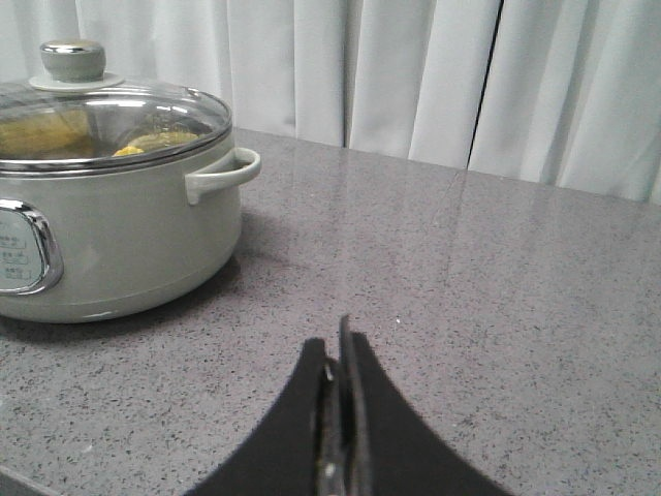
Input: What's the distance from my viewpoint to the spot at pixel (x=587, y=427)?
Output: 34.6 cm
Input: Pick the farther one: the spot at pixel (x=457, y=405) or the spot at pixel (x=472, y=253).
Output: The spot at pixel (x=472, y=253)
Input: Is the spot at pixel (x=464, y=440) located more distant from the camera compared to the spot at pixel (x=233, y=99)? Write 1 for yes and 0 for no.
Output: 0
